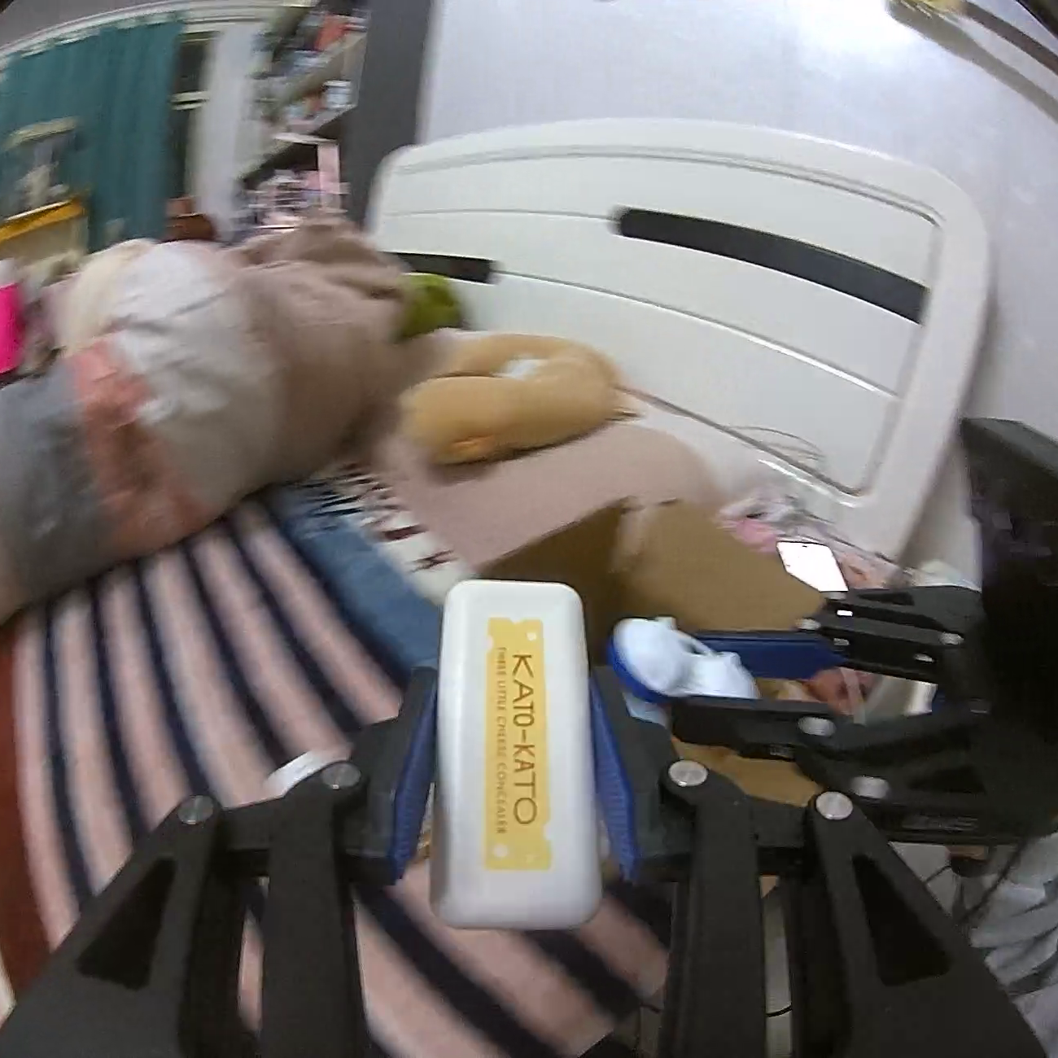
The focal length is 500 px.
Prompt: Toward the white headboard seen at (718, 285): must the yellow label shift left or right in the frame?
Response: right

Prompt: Tell me if the yellow label is up or down from the tan plush toy in this photo.
Response: down

Prompt: Judging by depth from the camera, is the tan plush toy closer or farther than the yellow label?
Response: farther

Prompt: Which side of the cardboard box seen at (678, 553) is the tan plush toy on in the image, left or right?
Response: left

